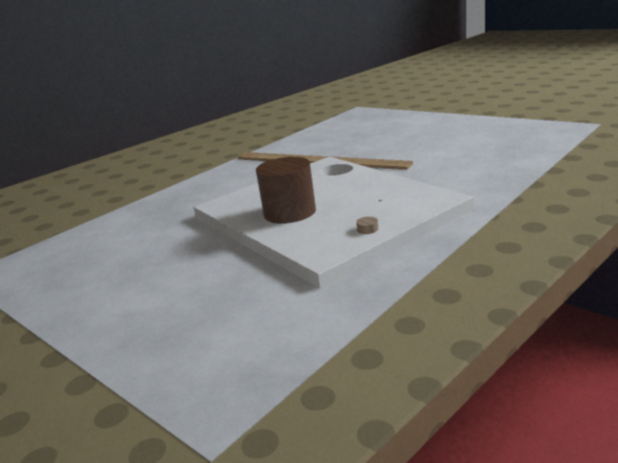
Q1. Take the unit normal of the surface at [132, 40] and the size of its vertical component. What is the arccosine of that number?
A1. 90°

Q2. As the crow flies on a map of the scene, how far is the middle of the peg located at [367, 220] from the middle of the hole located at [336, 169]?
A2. 15.3 cm

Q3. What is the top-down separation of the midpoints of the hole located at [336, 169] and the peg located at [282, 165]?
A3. 10.9 cm

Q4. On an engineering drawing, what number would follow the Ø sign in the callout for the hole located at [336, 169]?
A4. 3.5 cm

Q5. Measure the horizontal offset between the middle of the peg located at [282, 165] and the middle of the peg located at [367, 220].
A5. 8.4 cm

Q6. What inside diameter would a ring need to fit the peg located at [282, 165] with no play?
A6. 4.8 cm

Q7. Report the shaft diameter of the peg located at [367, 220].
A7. 1.7 cm

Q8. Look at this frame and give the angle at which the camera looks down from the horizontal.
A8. 25°

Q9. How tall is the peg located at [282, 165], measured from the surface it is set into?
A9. 4.4 cm

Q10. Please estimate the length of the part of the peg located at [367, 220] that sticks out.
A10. 0.8 cm

